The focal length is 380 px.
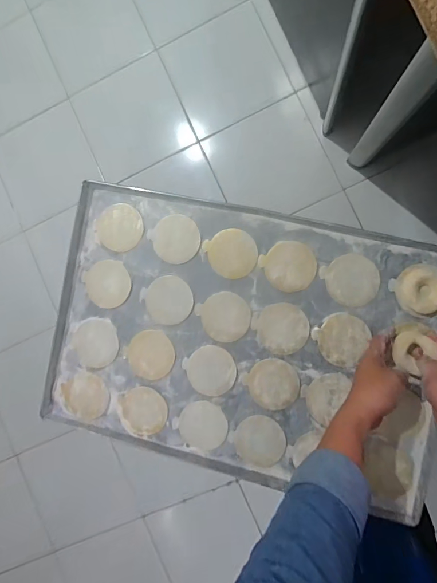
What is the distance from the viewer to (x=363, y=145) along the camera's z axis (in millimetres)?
787

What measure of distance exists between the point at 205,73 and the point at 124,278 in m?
0.74

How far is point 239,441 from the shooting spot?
63.4cm

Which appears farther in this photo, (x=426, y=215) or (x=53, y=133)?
(x=53, y=133)

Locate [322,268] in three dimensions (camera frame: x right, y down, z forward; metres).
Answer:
(0.160, -0.039, 0.578)

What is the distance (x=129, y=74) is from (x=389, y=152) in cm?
75.4

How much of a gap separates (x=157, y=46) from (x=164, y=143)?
0.905ft

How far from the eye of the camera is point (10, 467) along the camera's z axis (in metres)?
1.27

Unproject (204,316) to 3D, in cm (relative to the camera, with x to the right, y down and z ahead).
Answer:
(-2.1, 3.6, 61.8)

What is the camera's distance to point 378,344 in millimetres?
507

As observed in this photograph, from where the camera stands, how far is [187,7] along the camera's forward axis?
1.00m

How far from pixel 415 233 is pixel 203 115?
2.218 ft

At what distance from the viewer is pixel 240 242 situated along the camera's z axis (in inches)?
23.42

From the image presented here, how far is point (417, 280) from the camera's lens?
543 millimetres

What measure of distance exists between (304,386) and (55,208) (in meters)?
1.00

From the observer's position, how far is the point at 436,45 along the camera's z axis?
0.28 m

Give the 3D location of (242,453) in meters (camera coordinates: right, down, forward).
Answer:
(0.040, 0.247, 0.635)

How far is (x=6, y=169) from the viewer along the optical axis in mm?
1175

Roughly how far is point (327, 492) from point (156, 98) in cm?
105.4

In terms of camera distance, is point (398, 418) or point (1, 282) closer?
point (398, 418)

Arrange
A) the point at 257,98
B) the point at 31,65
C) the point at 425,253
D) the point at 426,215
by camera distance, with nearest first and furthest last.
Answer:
the point at 425,253, the point at 426,215, the point at 257,98, the point at 31,65

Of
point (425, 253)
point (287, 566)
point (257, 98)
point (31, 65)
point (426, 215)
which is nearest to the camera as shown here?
point (287, 566)

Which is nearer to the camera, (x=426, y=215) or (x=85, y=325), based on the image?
(x=85, y=325)
